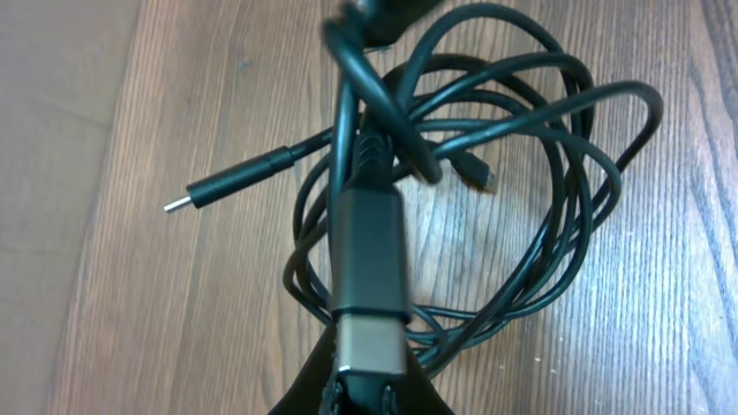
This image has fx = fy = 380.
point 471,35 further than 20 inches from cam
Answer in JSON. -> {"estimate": false}
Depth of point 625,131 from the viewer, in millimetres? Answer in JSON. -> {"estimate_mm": 244}
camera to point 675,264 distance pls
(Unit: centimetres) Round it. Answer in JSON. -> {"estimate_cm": 22}
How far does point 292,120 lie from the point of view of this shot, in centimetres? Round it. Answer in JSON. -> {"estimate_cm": 34}
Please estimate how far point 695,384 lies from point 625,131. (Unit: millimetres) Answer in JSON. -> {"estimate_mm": 154}
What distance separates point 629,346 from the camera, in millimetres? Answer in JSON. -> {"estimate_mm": 223}
